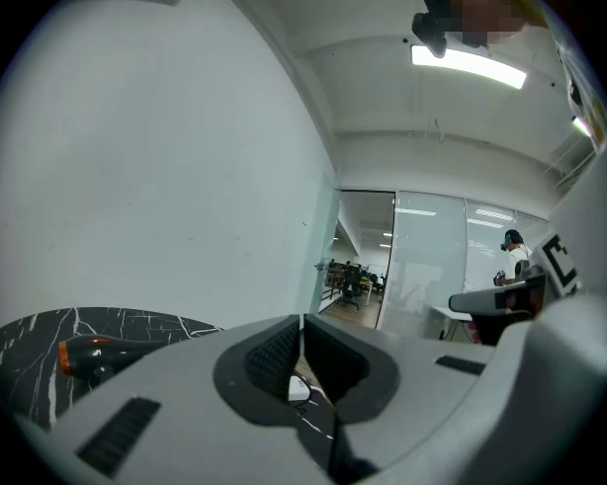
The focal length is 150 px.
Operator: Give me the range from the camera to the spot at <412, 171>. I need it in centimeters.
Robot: It's 181.1 cm away.
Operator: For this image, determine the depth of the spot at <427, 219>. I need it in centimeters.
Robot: Around 171.1 cm.
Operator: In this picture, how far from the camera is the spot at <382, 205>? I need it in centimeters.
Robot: 225.5 cm, roughly.
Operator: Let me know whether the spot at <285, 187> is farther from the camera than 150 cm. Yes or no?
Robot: no
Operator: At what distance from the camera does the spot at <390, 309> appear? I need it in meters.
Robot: It's 1.716 m away.
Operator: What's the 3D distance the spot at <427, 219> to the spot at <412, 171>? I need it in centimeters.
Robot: They're about 74.9 cm apart.
